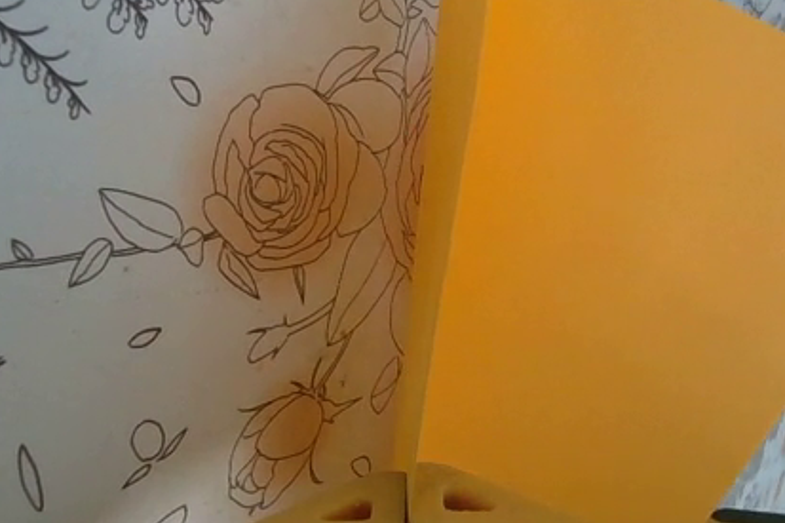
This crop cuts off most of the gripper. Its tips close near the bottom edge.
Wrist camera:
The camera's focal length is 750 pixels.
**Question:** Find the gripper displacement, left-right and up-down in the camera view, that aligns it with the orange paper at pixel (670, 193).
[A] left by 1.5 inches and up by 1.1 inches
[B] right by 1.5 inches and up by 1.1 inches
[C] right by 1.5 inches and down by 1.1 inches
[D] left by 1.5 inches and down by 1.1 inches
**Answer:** B

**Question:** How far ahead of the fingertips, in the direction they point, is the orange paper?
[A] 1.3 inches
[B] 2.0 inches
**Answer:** A

